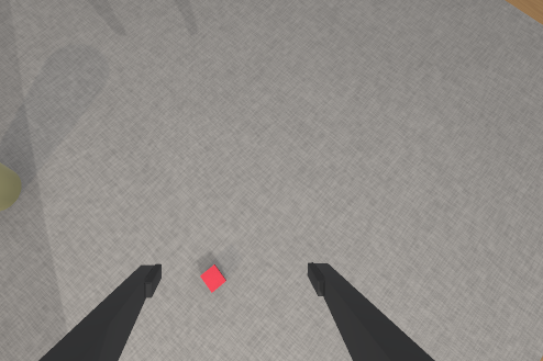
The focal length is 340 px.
the block side-to-side offset relative to the gripper (cm; count right as positive) ... -2
the surface at x=41, y=340 lateral offset from jaws (cm; use signs: + is right) ... -19
gripper line to the block, vertical (wrist cam) (cm; positive means down) ... 10
